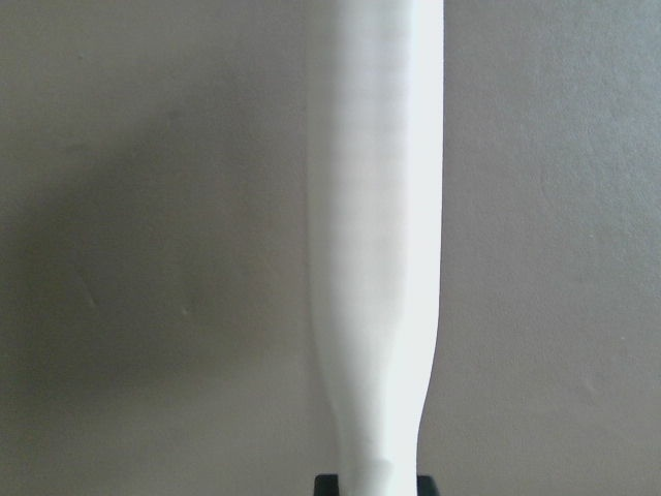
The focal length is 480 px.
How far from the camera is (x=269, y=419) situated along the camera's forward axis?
0.24m

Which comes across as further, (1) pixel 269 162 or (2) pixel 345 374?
(1) pixel 269 162

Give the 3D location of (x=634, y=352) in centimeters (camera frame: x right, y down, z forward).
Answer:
(14.7, 5.1, 23.0)

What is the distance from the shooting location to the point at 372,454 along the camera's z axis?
4.05 inches

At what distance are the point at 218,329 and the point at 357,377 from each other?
149 millimetres

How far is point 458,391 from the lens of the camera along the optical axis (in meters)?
0.23

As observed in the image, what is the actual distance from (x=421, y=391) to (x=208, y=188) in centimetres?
16.1

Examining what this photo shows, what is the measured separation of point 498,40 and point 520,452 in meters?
0.20

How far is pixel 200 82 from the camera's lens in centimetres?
23.0

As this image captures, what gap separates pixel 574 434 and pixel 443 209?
0.422 ft

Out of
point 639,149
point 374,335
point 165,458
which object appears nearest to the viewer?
point 374,335

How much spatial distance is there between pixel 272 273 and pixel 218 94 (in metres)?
0.09

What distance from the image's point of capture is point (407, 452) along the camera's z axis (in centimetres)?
10.6

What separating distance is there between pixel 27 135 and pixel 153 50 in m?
0.08

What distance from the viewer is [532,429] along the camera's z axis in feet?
0.77

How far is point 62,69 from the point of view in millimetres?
232

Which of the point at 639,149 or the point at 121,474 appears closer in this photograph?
the point at 639,149

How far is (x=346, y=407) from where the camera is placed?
0.345 feet

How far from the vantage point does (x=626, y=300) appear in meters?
0.23

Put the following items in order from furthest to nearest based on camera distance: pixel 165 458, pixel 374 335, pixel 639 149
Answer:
pixel 165 458 → pixel 639 149 → pixel 374 335

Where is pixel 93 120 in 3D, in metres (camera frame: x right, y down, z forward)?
(-0.117, -0.062, 0.233)

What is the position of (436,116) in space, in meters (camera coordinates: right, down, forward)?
(0.025, -0.031, 0.113)
